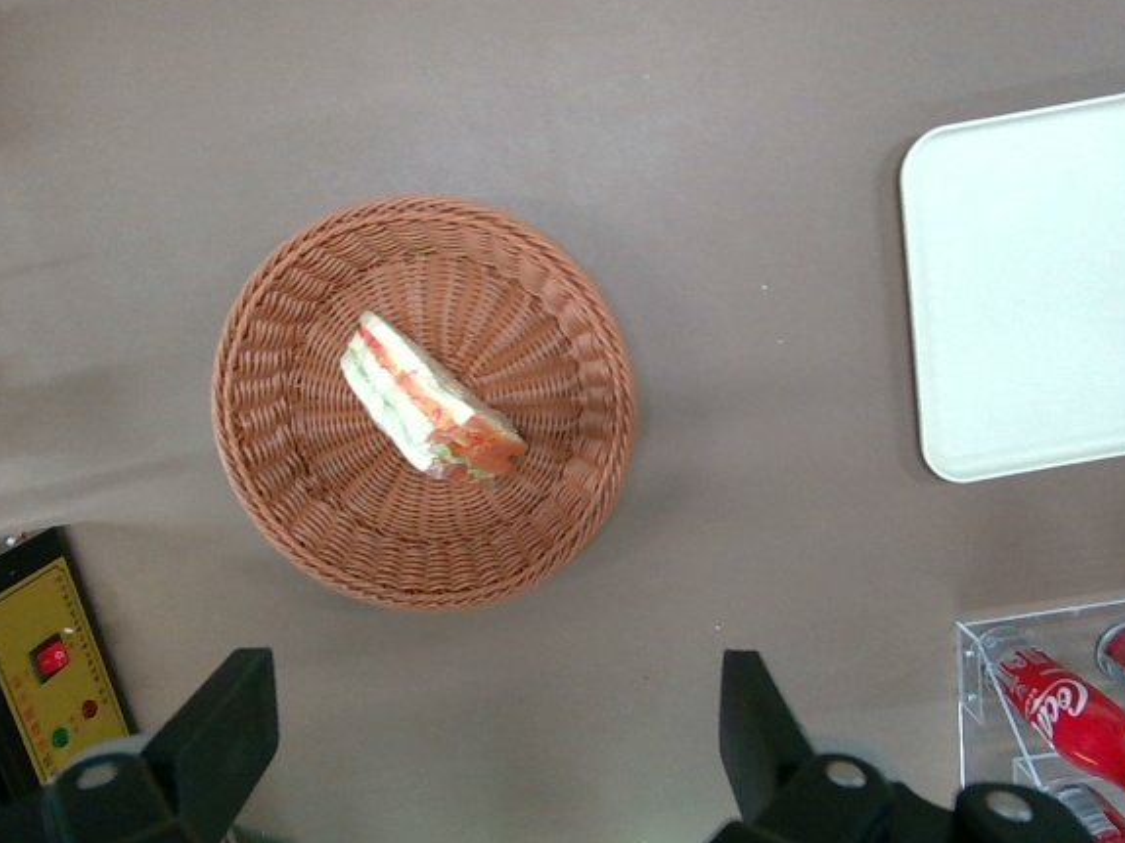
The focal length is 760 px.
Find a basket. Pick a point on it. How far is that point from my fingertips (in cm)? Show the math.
Where the fingertips would meet: at (504, 662), depth ~ 16.3 cm
Basket: at (462, 276), depth ~ 54.6 cm
Forward = object depth - fingertip depth = 54.6 - 16.3 = 38.3 cm
Right of the fingertips ~ -5.9 cm
Down from the fingertips ~ -15.5 cm
Straight-line distance = sqrt(forward**2 + right**2 + down**2) = sqrt(38.3**2 + (-5.9)**2 + (-15.5)**2) = 41.7 cm
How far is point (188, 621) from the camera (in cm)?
61.7
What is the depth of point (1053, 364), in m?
0.569
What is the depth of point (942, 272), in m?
0.554
